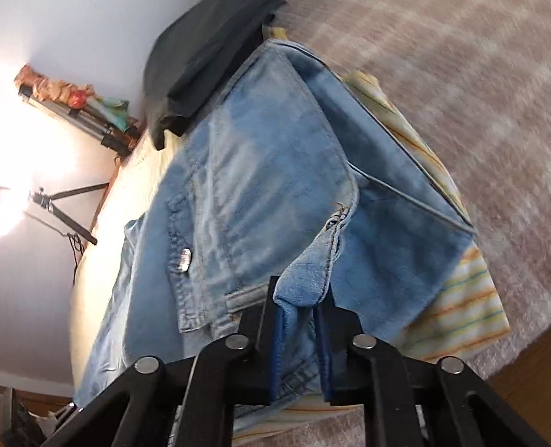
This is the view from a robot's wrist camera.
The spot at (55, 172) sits fifty-one centimetres from the camera.
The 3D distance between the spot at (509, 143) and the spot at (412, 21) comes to fourteen centimetres.
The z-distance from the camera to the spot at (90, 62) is forty-two centimetres.
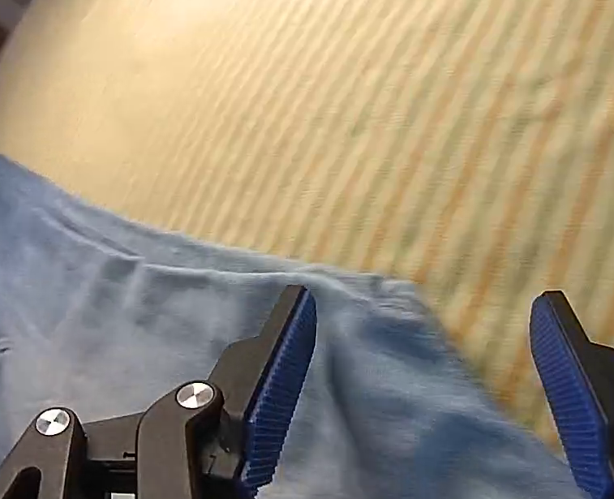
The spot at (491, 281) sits thirteen centimetres from the camera.
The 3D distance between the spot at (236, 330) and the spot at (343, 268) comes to four centimetres.
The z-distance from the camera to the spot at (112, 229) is twenty-five centimetres.
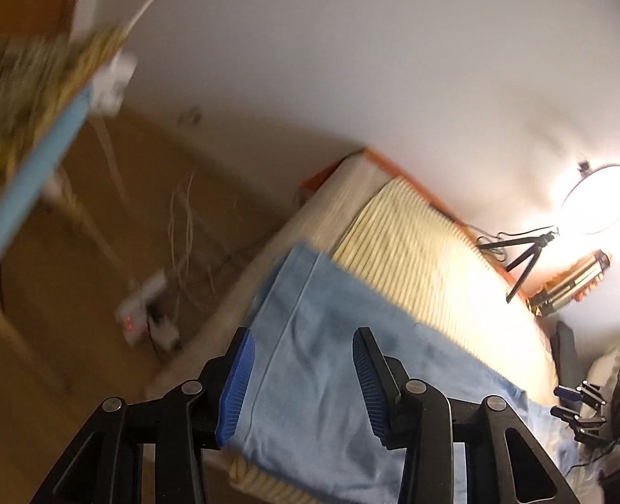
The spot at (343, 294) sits thirty-two centimetres from the camera.
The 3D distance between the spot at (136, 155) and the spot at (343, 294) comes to seventy-six centimetres.
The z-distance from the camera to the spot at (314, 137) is sixty-one centimetres.
